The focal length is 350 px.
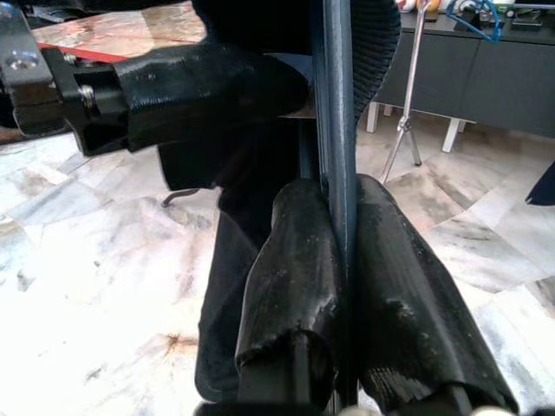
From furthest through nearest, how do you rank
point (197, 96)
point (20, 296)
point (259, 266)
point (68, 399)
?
point (20, 296)
point (68, 399)
point (197, 96)
point (259, 266)

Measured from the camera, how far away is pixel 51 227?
1.37m

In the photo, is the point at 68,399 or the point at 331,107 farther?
the point at 68,399

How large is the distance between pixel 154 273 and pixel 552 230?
1.38 meters

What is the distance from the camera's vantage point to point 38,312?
1.06 meters

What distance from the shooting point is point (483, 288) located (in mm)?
1049

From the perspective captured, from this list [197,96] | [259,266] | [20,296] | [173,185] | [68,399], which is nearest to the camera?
[259,266]

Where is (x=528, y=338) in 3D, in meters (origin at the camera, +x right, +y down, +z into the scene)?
(0.663, 0.352, 0.922)

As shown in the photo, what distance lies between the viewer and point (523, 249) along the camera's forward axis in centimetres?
116.5

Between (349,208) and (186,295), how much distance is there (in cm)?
109.4

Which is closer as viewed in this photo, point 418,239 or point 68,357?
point 418,239

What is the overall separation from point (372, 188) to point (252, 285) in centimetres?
3.5

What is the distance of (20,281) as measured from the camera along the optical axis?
1.16 meters

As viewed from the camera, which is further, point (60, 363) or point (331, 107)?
point (60, 363)

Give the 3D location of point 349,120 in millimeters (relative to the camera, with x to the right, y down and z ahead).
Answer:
(15, -17, 71)

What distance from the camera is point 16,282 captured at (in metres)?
1.16

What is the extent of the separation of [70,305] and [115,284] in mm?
136

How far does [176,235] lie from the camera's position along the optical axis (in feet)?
4.27

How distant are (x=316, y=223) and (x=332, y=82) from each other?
1.16 inches

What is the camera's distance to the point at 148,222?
1.37 metres

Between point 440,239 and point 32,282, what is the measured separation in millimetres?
1380

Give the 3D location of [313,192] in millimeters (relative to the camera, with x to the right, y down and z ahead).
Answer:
(8, -3, 76)

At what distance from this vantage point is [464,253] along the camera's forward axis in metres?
1.16
